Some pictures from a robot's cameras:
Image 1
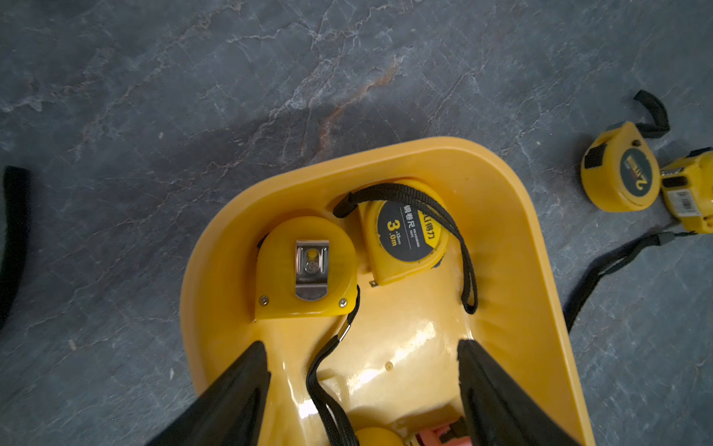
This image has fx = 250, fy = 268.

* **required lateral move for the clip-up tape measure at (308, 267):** left
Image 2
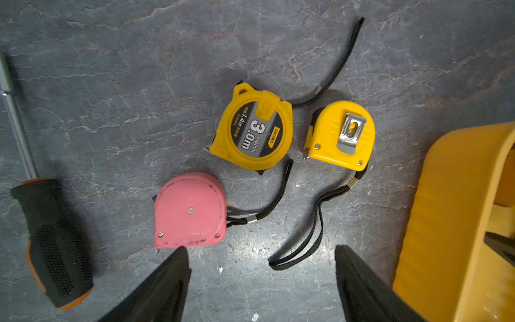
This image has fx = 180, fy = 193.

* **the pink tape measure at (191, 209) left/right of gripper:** left
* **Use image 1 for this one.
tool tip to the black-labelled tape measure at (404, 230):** 74 millimetres
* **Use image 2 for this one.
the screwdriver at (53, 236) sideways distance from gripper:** left 157 millimetres
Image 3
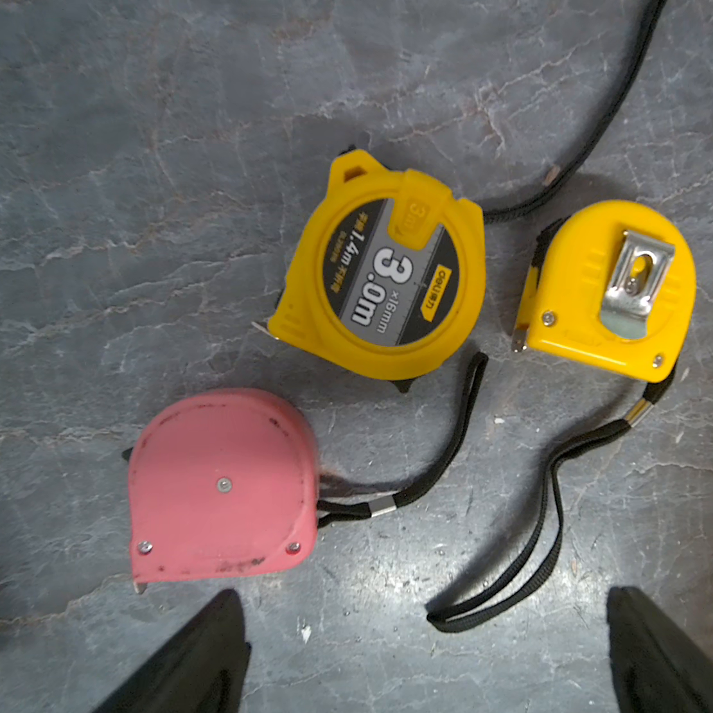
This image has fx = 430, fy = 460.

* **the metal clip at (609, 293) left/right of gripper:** right
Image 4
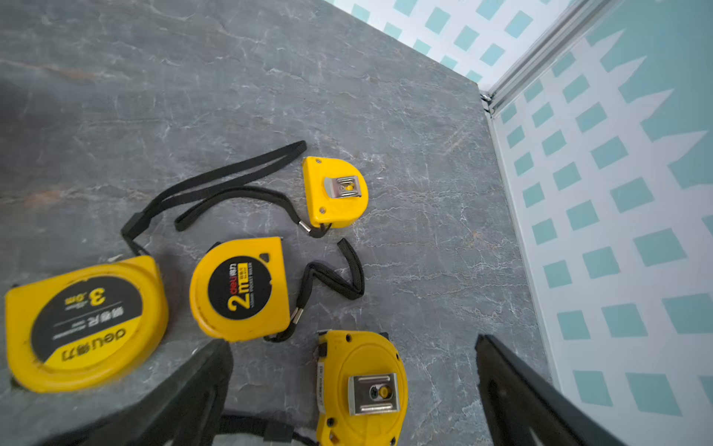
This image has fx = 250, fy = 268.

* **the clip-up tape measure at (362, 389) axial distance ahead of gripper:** 30 millimetres
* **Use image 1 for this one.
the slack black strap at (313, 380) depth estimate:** 159 millimetres
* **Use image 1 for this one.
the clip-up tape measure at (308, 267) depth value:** 140 millimetres
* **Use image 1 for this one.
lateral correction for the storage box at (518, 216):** right 82 millimetres
